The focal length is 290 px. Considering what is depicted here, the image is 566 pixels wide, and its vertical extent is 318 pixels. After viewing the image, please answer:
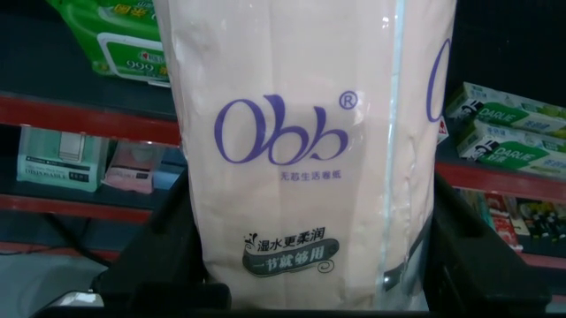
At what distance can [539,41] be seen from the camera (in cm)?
59.5

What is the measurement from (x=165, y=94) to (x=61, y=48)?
0.17m

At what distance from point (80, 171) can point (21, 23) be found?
0.37 meters

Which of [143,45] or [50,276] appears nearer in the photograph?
[143,45]

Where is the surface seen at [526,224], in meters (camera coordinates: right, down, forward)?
(0.750, 0.200, 0.876)

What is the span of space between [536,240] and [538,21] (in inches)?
25.22

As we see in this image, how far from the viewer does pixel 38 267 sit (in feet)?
3.26

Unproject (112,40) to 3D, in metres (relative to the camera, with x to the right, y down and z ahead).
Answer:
(-0.188, -0.134, 0.326)

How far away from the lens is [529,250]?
837 millimetres

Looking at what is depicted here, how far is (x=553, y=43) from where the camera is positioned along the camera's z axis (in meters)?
0.60

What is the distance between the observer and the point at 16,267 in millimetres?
986

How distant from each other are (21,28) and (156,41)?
25.2 cm

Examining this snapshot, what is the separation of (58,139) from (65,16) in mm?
479

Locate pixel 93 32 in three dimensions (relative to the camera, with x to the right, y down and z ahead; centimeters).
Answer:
(-21.0, -14.3, 32.6)

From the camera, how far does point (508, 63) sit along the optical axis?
0.60 metres

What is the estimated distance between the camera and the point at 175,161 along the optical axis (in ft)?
2.48

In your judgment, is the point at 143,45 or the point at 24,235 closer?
the point at 143,45

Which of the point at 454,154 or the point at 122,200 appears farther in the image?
the point at 122,200

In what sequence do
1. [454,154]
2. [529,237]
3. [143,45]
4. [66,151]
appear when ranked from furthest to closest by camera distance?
[529,237], [66,151], [454,154], [143,45]

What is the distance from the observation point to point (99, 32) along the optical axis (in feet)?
1.07

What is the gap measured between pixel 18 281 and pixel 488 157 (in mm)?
1361

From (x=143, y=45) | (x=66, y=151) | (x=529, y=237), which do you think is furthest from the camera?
(x=529, y=237)

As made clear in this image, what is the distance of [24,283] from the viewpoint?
971mm
